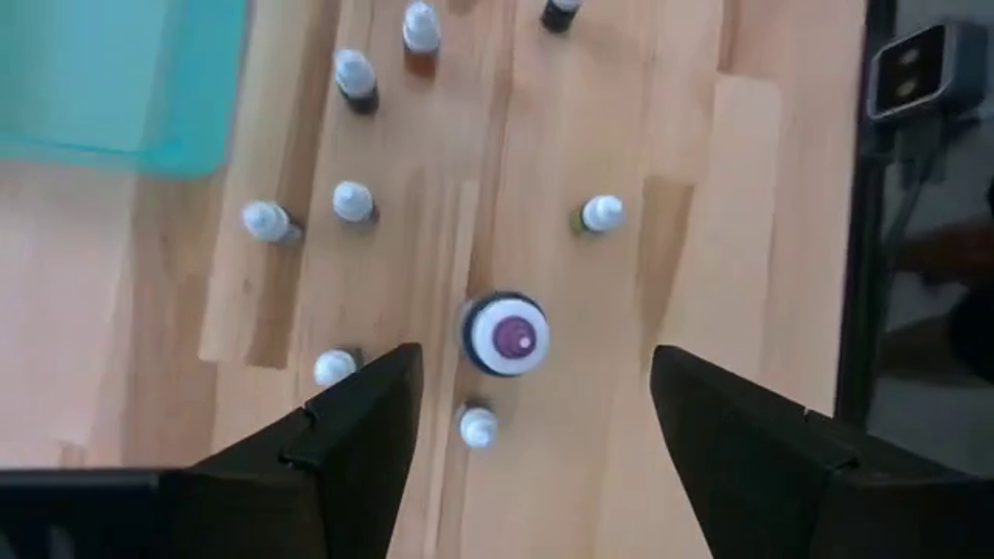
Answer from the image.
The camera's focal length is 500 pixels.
Q: What's the tool-frame vertical offset between the gripper's line and the white cap @ (350, 196)?
A: Up 1.5 centimetres
Q: Sideways move to line up with the white cap @ (350, 196), please.
A: Left 7.9 centimetres
Q: What is the remaining forward travel for the fingers to reach the white cap @ (350, 196)?
A: 12.9 centimetres
